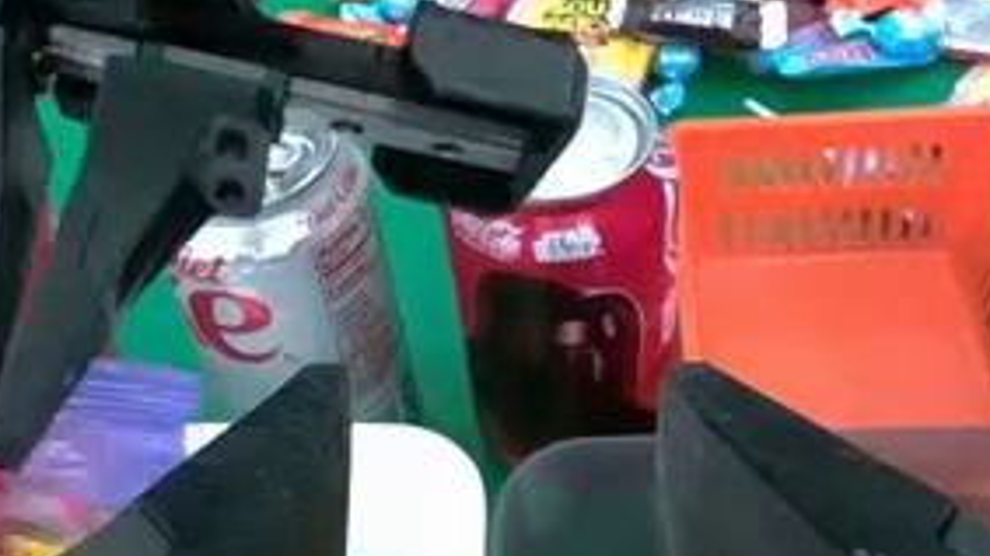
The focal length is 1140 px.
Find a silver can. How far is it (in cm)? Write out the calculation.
Position in the image: (278, 274)
Edges: (181, 302), (383, 259)
Size in pixels = sqrt((383 - 181)**2 + (302 - 259)**2) = 207 px
Physical size ~ 5.9 cm
Depth = focal length * physical size / size in pixels = 1140 * 5.9 / 207 = 32.5 cm
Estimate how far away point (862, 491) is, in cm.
7.8
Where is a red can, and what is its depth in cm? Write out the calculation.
Position in the image: (564, 264)
Edges: (455, 286), (672, 250)
Size in pixels = sqrt((672 - 455)**2 + (286 - 250)**2) = 220 px
Physical size ~ 5.9 cm
Depth = focal length * physical size / size in pixels = 1140 * 5.9 / 220 = 30.6 cm
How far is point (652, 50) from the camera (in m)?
0.504
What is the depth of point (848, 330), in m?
0.386
